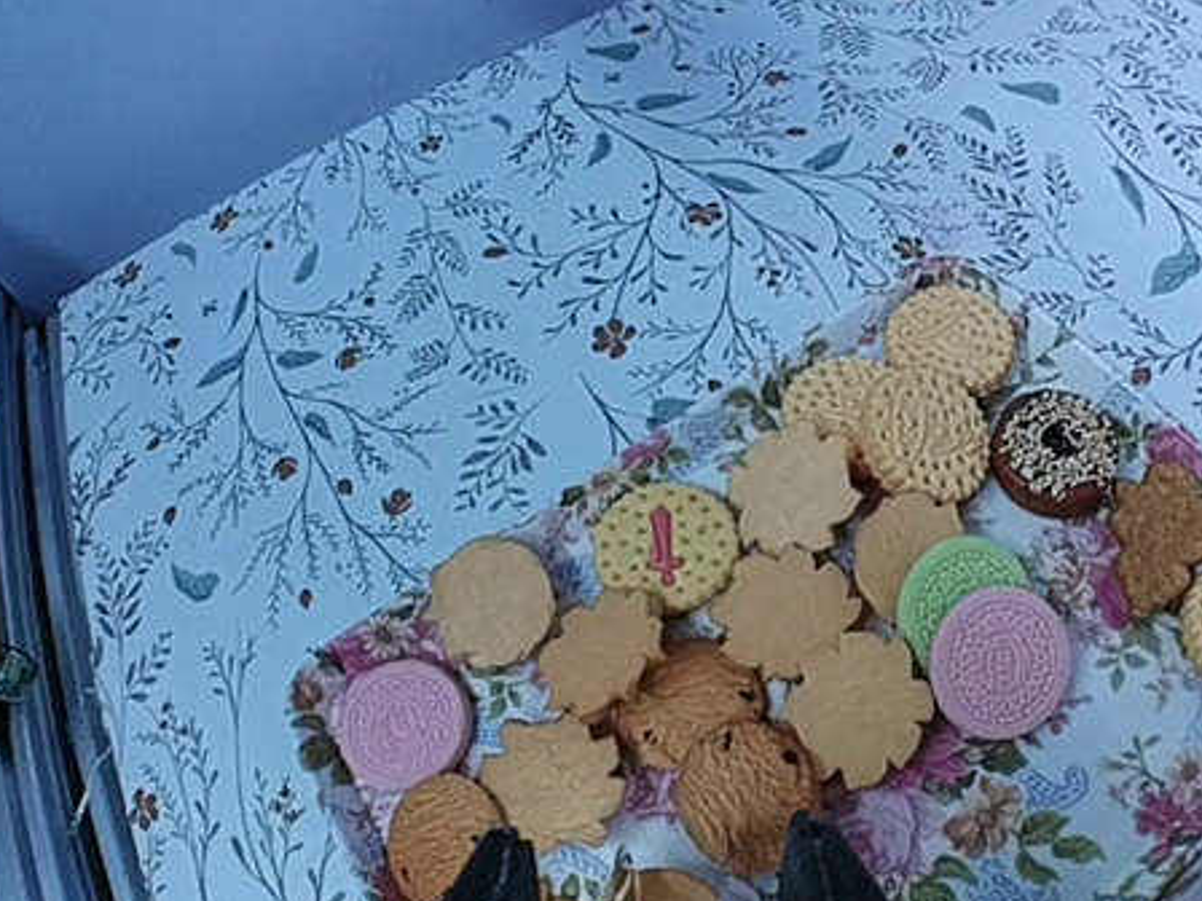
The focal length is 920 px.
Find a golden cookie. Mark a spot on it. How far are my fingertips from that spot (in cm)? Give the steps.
Where the fingertips would meet: pixel (661, 866), depth ≈ 9.3 cm
Golden cookie: pixel (792, 494), depth ≈ 28.2 cm
Forward = object depth - fingertip depth = 28.2 - 9.3 = 18.9 cm
Right of the fingertips ≈ 4.3 cm
Down from the fingertips ≈ -2.2 cm
Total distance = √(forward² + right² + down²) = √(18.9² + 4.3² + (-2.2)²) = 19.5 cm
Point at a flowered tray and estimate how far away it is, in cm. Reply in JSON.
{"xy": [1018, 851], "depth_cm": 21.9}
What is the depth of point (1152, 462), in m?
0.274
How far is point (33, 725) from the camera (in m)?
0.294
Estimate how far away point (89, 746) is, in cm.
29.3
